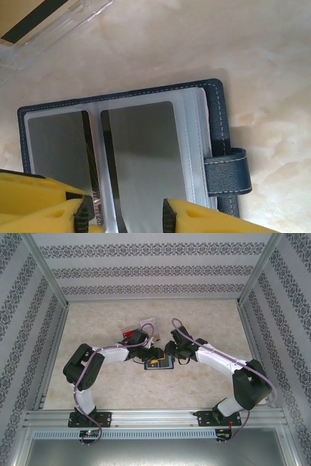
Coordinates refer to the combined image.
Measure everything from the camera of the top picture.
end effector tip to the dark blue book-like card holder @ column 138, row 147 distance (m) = 0.08
